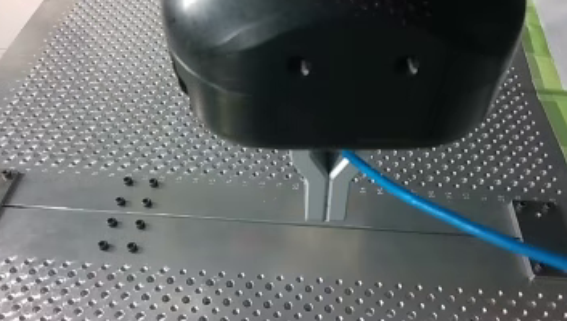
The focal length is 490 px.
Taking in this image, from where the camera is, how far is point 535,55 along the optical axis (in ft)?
2.50

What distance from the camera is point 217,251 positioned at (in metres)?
0.51

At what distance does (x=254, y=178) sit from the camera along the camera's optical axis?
22.95 inches

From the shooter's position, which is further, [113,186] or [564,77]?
[564,77]

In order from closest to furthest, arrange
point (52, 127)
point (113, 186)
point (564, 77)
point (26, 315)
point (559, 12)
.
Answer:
point (26, 315), point (113, 186), point (52, 127), point (564, 77), point (559, 12)

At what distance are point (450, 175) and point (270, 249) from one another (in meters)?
0.24

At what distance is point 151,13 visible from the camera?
2.727 feet

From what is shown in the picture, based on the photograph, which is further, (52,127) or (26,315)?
(52,127)

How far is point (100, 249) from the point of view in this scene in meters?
0.51

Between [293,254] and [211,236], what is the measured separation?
9.1cm

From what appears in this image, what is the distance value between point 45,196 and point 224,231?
21.1cm

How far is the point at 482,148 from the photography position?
0.62 meters

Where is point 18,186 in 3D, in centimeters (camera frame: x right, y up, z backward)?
(-30.6, -3.1, -57.0)

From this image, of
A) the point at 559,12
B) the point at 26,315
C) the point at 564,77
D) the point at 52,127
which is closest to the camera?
the point at 26,315

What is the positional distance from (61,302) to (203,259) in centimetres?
13.9

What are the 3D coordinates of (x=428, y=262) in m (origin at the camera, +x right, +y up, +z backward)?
(0.152, -0.107, -0.505)

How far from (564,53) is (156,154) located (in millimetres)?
639

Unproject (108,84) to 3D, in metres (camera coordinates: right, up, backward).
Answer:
(-0.247, 0.107, -0.701)

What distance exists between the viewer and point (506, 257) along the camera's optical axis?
51.1 centimetres

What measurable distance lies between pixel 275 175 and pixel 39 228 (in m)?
0.27

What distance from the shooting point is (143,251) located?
1.677ft

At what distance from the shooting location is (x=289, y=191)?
56.9cm

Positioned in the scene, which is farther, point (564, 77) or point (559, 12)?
point (559, 12)
